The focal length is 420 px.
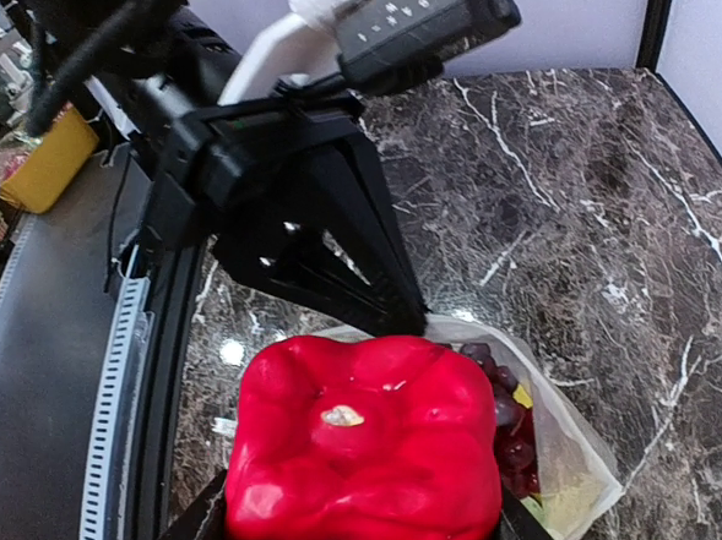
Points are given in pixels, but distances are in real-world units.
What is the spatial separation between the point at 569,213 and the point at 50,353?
698 millimetres

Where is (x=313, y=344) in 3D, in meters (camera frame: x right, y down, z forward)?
(-0.012, 0.018, 0.102)

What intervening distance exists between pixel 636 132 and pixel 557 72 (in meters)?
0.17

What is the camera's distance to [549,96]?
0.54 metres

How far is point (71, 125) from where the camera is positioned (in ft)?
2.08

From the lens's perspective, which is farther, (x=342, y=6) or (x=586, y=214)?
(x=586, y=214)

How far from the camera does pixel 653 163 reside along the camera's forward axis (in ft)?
1.44

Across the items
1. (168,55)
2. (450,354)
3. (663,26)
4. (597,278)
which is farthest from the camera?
(663,26)

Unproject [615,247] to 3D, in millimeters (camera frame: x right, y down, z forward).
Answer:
(273, -25, 393)

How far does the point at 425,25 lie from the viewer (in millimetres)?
97

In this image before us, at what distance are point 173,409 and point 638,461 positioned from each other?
1.503 ft

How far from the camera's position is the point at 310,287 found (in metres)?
0.16

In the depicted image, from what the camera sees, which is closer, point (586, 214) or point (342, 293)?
point (342, 293)

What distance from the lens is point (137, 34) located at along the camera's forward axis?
0.12m

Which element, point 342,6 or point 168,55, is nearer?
point 342,6

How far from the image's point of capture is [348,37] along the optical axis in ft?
0.35

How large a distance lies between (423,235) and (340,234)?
0.32m

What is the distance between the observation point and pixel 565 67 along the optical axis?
57.4cm

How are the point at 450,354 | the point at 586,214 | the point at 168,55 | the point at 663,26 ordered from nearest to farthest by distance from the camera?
the point at 450,354, the point at 168,55, the point at 586,214, the point at 663,26

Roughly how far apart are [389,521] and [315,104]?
143 mm

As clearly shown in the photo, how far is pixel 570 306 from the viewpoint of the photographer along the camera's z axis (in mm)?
373

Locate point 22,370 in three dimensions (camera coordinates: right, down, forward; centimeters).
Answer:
(-50.4, 14.7, 47.2)

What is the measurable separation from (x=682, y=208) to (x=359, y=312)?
46.1 cm
